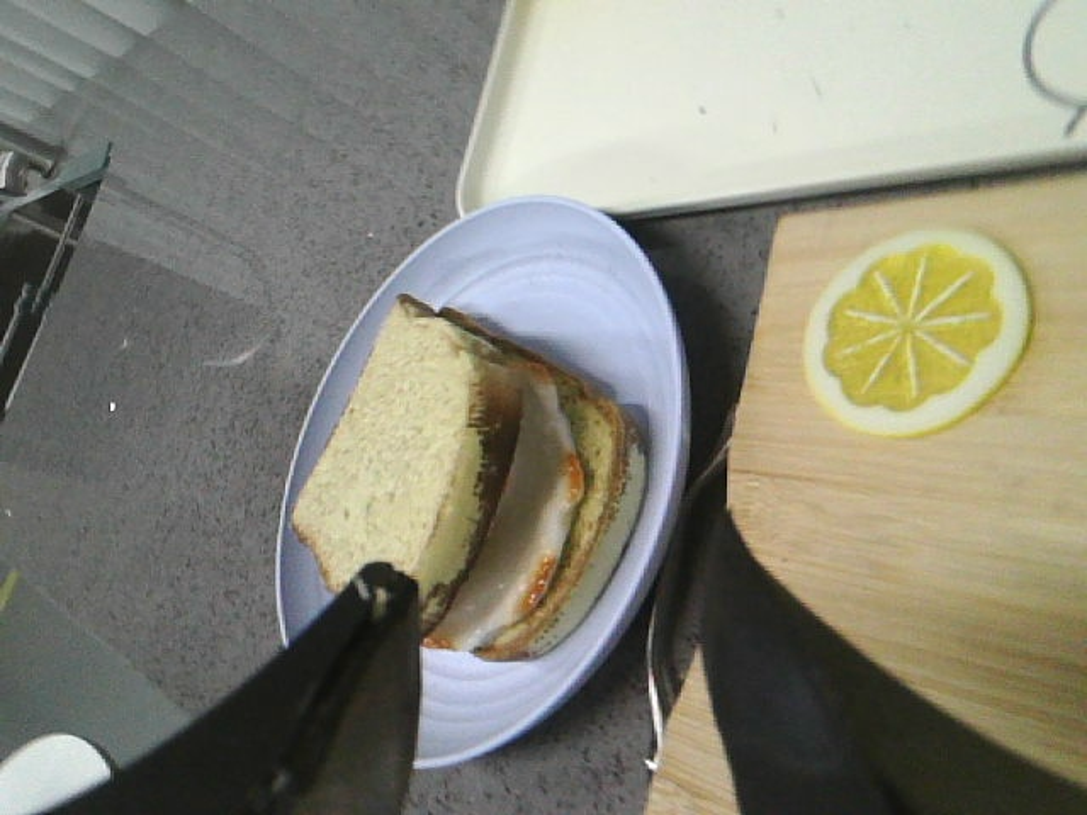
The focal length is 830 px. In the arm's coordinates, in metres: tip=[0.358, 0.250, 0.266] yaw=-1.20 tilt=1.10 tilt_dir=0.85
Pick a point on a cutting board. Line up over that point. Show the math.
Cutting board: pixel (934, 547)
Where the gripper would land: (943, 737)
Error right in the image: about 0.014 m
Error up in the image: about 0.041 m
Image right, in the arm's axes = (cos(yaw), sin(yaw)) = (cos(-1.20), sin(-1.20)) = (0.362, -0.932)
Image up, in the arm's axes = (-sin(yaw), cos(yaw)) = (0.932, 0.362)
Move = error right * image right + error up * image up = 0.014 * (0.362, -0.932) + 0.041 * (0.932, 0.362) = (0.043, 0.002) m
Target = tip + move = (0.358, 0.250) + (0.043, 0.002) = (0.401, 0.252) m
Length of the move = sqrt(0.043^2 + 0.002^2) = 0.043 m
Lined up before moving (within 0.02 m)? 0.043 >= 0.02, so no
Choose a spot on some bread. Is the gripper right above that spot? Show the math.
Bread: pixel (401, 491)
Where the gripper would land: (943, 737)
Error right in the image: about -0.136 m
Error up in the image: about 0.087 m
Image right, in the arm's axes = (cos(yaw), sin(yaw)) = (cos(-1.20), sin(-1.20)) = (0.362, -0.932)
Image up, in the arm's axes = (-sin(yaw), cos(yaw)) = (0.932, 0.362)
Move = error right * image right + error up * image up = -0.136 * (0.362, -0.932) + 0.087 * (0.932, 0.362) = (0.032, 0.158) m
Target = tip + move = (0.358, 0.250) + (0.032, 0.158) = (0.390, 0.408) m
Length of the move = sqrt(0.032^2 + 0.158^2) = 0.161 m
Lined up (within 0.02 m)? 0.161 >= 0.02, so no
